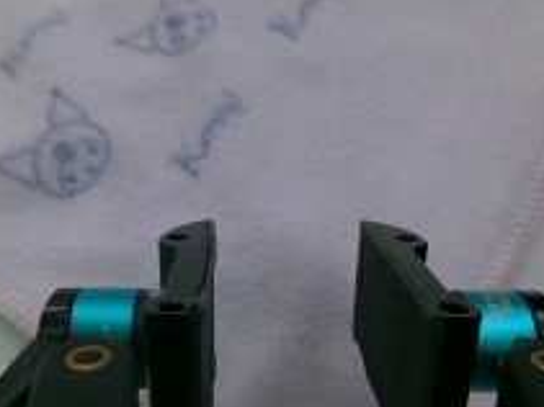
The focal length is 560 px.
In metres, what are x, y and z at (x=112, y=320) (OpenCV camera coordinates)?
(-0.023, 0.017, 0.077)

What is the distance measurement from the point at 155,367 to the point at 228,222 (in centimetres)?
6.4

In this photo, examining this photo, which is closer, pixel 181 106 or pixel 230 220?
pixel 230 220

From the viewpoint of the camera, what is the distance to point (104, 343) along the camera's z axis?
2.79 inches

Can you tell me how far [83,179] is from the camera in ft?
0.46

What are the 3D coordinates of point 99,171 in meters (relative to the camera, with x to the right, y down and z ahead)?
(-0.045, -0.008, 0.144)

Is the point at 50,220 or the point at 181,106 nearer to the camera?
the point at 50,220

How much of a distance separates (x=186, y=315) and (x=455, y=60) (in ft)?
0.47

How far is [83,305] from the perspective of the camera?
0.08 meters

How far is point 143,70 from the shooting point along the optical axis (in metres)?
0.17

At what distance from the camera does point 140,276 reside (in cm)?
11.8

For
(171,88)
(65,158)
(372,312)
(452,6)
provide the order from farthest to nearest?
1. (452,6)
2. (171,88)
3. (65,158)
4. (372,312)

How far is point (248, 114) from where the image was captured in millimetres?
163

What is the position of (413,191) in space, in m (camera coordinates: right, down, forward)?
(0.035, -0.003, 0.144)

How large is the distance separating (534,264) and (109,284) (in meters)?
0.09

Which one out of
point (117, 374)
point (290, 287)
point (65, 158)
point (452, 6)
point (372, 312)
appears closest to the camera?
point (117, 374)

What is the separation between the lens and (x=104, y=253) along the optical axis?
0.12m

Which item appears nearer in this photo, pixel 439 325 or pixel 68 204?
pixel 439 325

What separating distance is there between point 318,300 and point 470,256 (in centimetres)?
3.7

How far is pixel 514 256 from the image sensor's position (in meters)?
0.13

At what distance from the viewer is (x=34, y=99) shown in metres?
0.16

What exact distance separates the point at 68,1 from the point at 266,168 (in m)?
0.10

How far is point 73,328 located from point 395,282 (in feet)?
0.16
